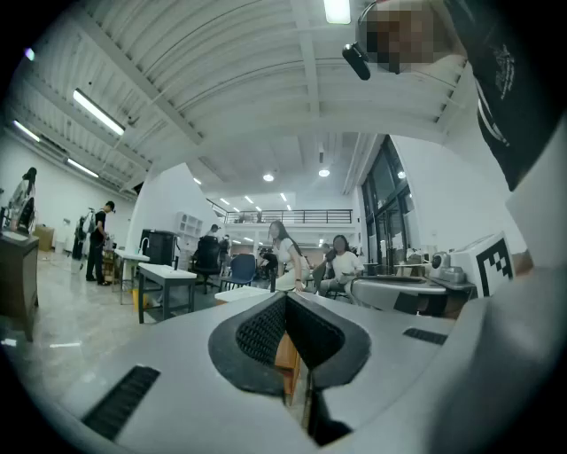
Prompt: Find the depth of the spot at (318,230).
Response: Approx. 6.37 m

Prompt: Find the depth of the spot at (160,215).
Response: Approx. 2.68 m

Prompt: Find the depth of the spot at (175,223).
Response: Approx. 3.20 m

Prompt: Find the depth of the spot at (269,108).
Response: Approx. 1.38 m

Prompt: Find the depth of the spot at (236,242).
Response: Approx. 7.12 m

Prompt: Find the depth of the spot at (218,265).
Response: Approx. 2.52 m

